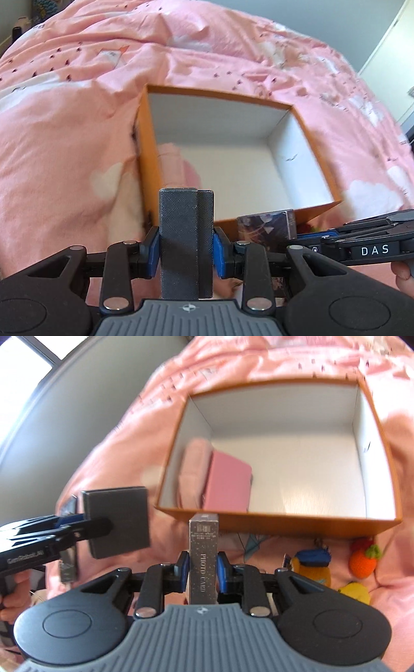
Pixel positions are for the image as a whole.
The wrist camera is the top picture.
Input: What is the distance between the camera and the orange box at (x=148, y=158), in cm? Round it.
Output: Approx. 31 cm
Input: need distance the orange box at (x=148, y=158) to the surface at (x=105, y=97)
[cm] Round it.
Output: Approx. 17 cm
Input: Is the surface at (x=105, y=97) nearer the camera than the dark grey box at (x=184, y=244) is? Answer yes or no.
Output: No
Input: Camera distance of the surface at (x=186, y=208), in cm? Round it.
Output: Approx. 13 cm
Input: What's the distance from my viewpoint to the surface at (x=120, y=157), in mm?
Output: Approx. 335 mm
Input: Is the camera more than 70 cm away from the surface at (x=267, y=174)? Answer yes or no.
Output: No
